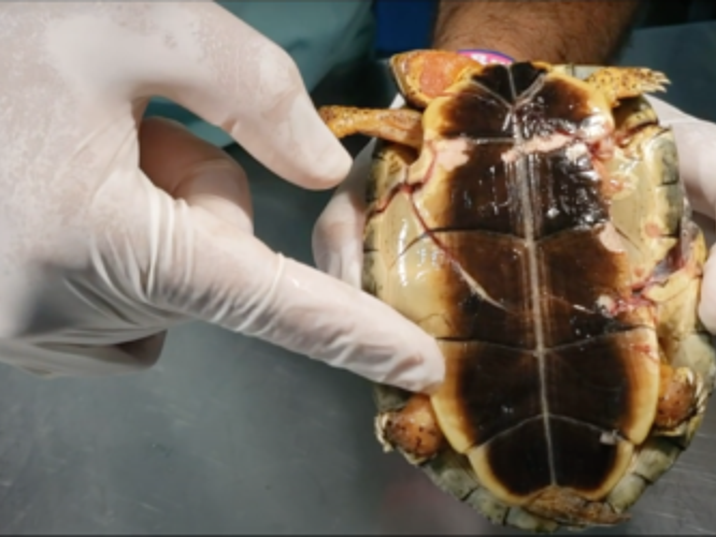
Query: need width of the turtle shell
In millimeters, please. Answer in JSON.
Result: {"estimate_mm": 90}
